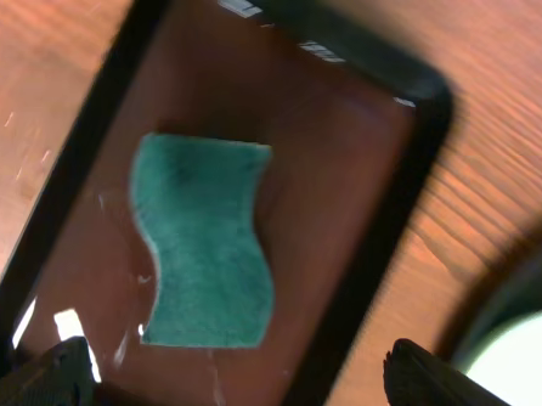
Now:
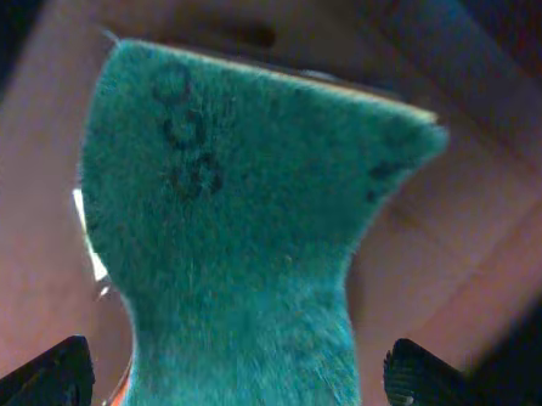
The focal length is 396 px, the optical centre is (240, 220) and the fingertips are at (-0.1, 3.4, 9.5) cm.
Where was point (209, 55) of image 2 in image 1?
[179, 135]
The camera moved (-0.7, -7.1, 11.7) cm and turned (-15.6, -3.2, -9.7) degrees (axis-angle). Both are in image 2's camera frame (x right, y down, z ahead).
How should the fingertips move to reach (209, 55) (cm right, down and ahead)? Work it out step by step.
Same point in image 1: (179, 135)
Lens distortion: too large to triangulate
Estimated depth ≈ 9.9 cm
Right of the camera = (x − centre x) × depth ÷ focal length = (209 − 240) × 9.9 ÷ 396 = -0.8 cm
Down from the camera = (y − centre y) × depth ÷ focal length = (55 − 220) × 9.9 ÷ 396 = -4.1 cm
Offset = (right, down, depth) − fingertips = (-0.8, -4.1, 9.9) − (-0.1, 3.4, 9.5) = (-0.7, -7.5, 0.4) cm
Between the fingers? no
